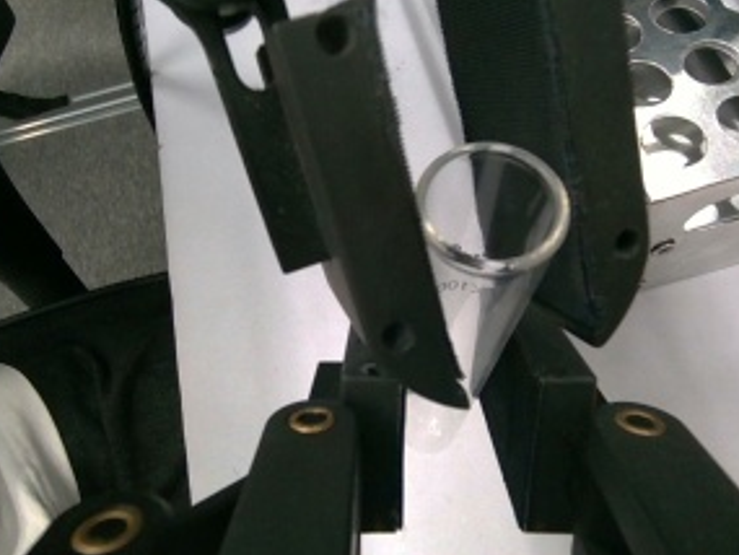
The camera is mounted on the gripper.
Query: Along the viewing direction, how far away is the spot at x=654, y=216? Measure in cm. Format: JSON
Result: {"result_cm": 16.6}
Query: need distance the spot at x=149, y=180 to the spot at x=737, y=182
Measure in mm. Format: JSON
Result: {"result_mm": 1150}
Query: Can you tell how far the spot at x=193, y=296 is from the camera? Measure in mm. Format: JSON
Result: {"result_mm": 251}
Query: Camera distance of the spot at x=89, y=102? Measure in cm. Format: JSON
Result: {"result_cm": 126.8}
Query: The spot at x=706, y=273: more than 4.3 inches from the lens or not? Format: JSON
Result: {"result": true}
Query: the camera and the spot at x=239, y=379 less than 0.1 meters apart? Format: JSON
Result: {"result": false}
